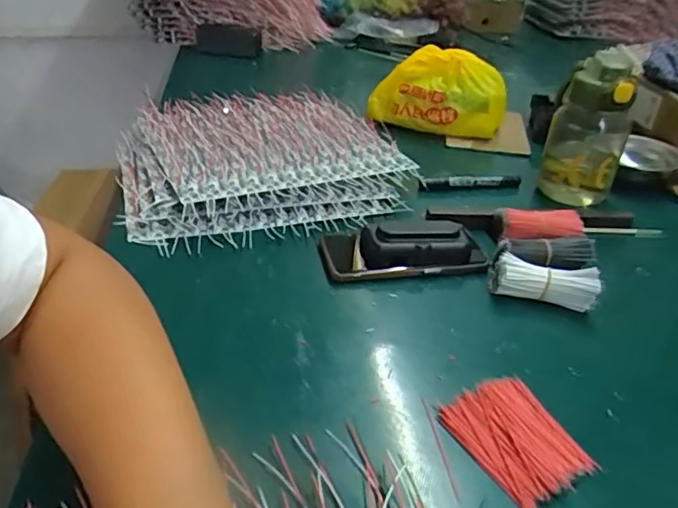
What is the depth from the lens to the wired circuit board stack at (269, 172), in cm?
70.1
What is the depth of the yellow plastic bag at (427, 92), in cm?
82.3
